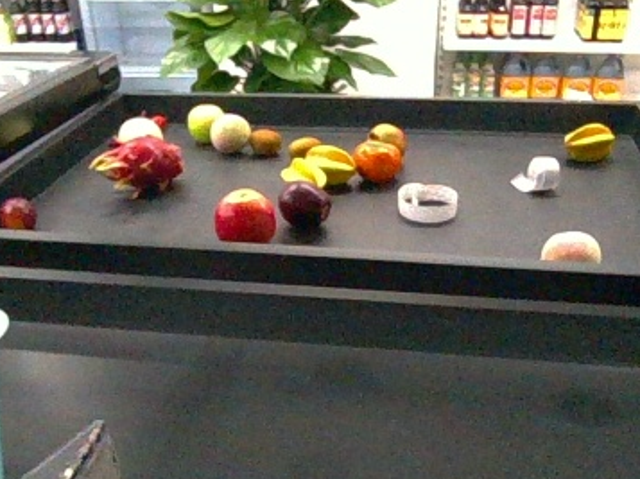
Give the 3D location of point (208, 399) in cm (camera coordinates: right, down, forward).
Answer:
(-12.3, 17.7, 78.6)

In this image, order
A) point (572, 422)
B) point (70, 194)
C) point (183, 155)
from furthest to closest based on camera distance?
point (183, 155)
point (70, 194)
point (572, 422)

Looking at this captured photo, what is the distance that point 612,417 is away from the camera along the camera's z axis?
732mm

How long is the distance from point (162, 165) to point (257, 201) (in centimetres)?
28.4

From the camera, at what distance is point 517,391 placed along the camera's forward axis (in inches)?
30.47

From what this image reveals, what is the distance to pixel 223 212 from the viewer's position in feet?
3.56

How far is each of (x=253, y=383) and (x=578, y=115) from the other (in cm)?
101.1

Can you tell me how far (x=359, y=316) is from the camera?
84.7 cm

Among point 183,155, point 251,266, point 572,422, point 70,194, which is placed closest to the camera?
point 572,422

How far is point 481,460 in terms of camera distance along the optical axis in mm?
690

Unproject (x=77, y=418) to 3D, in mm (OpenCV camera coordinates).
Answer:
(-261, 194, 765)

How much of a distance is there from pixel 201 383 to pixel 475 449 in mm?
315

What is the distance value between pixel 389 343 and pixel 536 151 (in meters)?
0.73

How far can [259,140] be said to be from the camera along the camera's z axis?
1446mm

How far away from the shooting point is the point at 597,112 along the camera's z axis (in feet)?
4.87

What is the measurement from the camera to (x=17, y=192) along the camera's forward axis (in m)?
1.25

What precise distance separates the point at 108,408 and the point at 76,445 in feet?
2.42

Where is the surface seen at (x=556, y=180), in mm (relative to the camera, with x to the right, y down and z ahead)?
(414, -103, 1247)

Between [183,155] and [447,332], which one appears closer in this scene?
[447,332]

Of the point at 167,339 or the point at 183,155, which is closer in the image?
the point at 167,339

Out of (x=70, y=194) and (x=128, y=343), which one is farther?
(x=70, y=194)

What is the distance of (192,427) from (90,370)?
17.1 cm

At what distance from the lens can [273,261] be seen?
947mm
